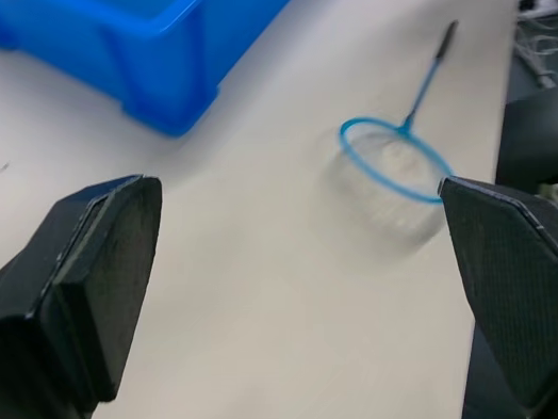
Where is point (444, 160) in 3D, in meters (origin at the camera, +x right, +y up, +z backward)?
(0.103, 0.030, -0.258)

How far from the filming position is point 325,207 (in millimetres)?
238

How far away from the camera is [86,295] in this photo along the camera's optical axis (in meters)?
0.06

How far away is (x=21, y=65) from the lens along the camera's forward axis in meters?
0.29

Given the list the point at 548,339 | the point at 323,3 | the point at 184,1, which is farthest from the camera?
the point at 323,3

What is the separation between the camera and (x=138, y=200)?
81 millimetres

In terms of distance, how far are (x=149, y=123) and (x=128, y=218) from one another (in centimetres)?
20.6

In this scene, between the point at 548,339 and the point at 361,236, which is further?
the point at 361,236

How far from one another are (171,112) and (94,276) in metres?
0.20

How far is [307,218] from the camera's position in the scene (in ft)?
0.77

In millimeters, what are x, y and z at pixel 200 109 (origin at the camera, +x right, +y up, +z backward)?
(-50, 64, -266)

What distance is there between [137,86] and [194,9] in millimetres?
60

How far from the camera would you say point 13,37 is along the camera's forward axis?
0.930 feet

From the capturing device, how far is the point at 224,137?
0.26 m

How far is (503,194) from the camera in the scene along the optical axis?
0.08 meters

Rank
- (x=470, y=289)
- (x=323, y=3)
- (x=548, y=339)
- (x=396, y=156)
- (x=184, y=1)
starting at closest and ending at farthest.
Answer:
(x=548, y=339), (x=470, y=289), (x=184, y=1), (x=396, y=156), (x=323, y=3)

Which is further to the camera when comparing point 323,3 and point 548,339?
point 323,3

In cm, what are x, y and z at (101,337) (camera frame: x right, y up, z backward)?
(-2.7, -2.0, -6.3)

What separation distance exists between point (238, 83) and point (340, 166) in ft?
0.32

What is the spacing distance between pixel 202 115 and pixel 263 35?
0.305ft

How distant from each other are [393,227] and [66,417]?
0.20 meters

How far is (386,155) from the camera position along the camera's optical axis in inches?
10.15

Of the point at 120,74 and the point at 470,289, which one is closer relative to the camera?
the point at 470,289
